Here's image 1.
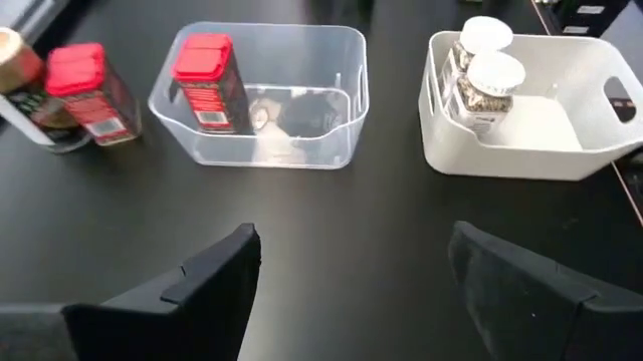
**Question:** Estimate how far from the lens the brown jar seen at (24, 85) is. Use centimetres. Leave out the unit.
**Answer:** 30.6

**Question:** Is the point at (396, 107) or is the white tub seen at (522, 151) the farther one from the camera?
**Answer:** point at (396, 107)

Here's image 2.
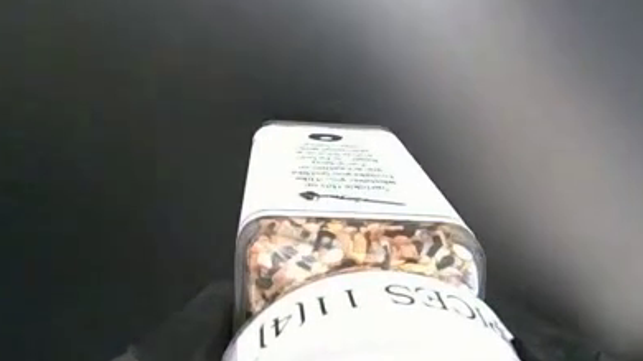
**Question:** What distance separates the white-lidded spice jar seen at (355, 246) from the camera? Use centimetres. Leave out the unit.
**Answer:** 9.0

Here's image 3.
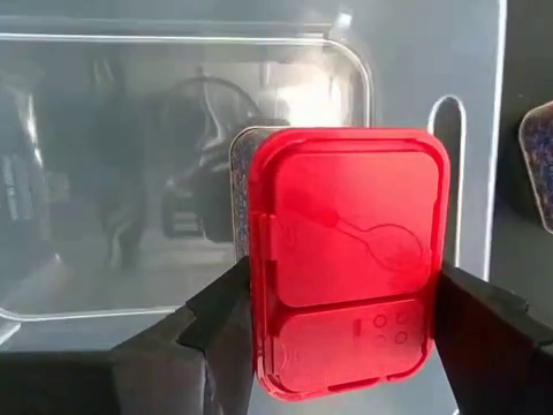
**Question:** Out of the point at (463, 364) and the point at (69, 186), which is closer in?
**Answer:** point at (463, 364)

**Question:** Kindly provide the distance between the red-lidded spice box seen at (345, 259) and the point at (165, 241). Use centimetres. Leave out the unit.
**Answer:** 10.6

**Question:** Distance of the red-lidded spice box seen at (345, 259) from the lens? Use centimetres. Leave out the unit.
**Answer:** 8.4

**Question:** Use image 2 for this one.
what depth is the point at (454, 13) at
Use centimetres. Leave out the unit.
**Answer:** 20.5

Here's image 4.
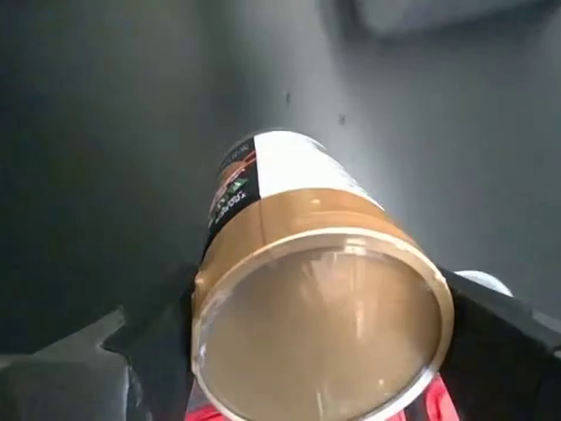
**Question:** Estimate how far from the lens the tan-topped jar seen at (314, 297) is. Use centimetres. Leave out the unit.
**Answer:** 7.6

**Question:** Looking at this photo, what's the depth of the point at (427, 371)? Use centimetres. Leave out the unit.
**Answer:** 8.6

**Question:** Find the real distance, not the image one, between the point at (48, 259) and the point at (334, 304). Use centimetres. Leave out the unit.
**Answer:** 25.7

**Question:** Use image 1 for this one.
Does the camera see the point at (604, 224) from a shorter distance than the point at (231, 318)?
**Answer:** no

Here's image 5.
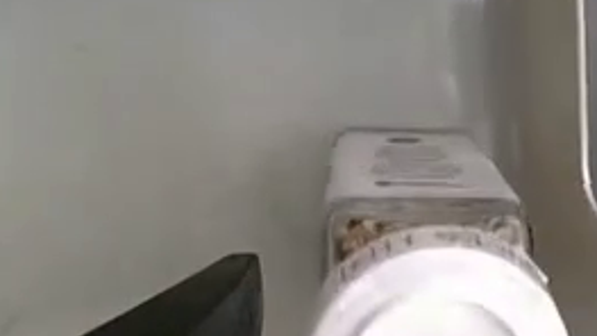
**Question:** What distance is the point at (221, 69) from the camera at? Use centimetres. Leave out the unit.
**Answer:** 21.3

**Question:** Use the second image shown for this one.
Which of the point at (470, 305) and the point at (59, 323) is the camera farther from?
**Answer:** point at (59, 323)

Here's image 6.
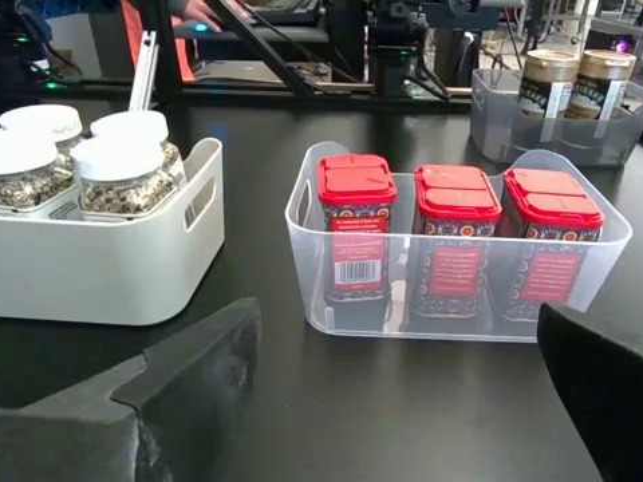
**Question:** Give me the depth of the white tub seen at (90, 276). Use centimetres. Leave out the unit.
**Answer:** 25.2

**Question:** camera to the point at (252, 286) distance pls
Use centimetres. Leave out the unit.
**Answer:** 30.8

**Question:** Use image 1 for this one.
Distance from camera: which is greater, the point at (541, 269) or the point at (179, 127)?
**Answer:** point at (179, 127)

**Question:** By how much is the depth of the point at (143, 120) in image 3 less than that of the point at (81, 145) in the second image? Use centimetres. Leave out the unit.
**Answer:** 5.7

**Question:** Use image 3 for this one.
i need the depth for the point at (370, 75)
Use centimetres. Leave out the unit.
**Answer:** 16.1

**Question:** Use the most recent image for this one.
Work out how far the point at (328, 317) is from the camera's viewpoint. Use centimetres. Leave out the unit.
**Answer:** 25.9

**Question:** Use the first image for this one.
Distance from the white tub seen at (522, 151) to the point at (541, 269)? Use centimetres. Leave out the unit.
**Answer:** 27.2

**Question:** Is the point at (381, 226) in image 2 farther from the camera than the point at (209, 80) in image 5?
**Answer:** no

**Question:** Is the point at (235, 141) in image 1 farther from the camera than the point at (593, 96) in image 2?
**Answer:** yes

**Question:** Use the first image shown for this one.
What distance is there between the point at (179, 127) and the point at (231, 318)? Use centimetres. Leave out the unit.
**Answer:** 25.8

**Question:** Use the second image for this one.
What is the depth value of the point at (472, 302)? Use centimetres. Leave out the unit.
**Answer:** 7.9

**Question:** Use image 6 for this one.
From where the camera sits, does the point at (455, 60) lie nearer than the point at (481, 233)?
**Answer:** no

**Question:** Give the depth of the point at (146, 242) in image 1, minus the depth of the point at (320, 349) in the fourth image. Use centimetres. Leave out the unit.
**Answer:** 23.3

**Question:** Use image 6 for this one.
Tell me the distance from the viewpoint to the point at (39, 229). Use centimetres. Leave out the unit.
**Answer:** 23.5

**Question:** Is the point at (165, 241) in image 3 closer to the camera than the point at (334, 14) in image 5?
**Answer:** yes

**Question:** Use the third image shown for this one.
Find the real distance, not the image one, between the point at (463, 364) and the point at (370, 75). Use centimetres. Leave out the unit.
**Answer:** 12.4

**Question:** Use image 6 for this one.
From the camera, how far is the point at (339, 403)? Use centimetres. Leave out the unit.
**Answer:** 22.7

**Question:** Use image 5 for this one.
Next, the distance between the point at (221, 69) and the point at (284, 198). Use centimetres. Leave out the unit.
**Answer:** 4.2

